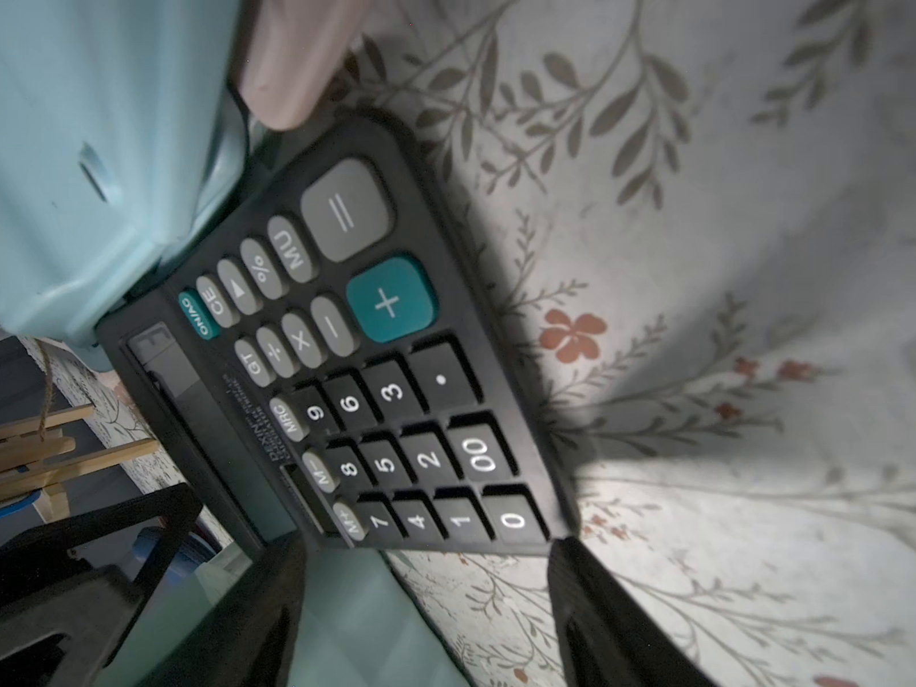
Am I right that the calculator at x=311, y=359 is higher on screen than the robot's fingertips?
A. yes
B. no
A
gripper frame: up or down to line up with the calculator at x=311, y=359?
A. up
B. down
A
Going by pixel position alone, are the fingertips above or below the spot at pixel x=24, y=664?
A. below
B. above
B
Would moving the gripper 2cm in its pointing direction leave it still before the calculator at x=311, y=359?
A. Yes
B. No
A
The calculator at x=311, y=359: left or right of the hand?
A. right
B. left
B
